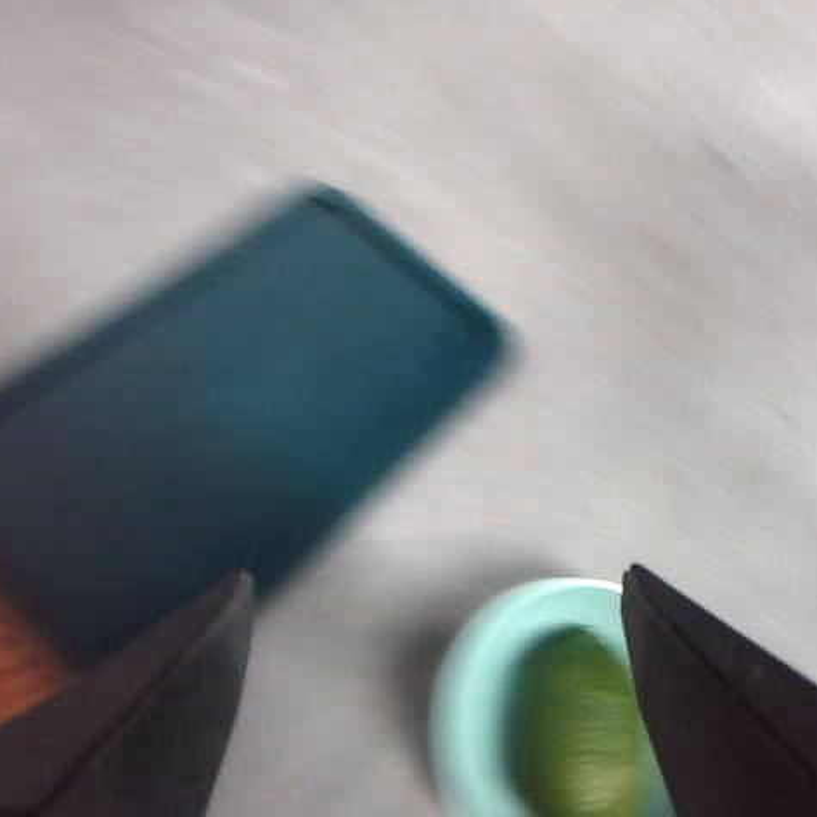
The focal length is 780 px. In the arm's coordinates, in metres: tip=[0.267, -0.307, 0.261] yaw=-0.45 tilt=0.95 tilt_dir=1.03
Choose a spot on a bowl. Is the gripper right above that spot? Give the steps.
Bowl: pixel (475, 679)
Spot straight below the gripper: (370, 797)
Gap right in the image ≈ 0.043 m
Gap up in the image ≈ 0.046 m
Image right, in the arm's axes = (cos(yaw), sin(yaw)) = (cos(-0.45), sin(-0.45)) = (0.900, -0.435)
Image up, in the arm's axes = (-sin(yaw), cos(yaw)) = (0.435, 0.900)
Move = gap right × image right + gap up × image up = 0.043 × (0.900, -0.435) + 0.046 × (0.435, 0.900) = (0.059, 0.023) m
Target = tip + move = (0.267, -0.307) + (0.059, 0.023) = (0.326, -0.284) m
Length of the move = √(0.059² + 0.023²) = 0.063 m
Lined up (within 0.02 m)? 0.063 ≥ 0.02, so no
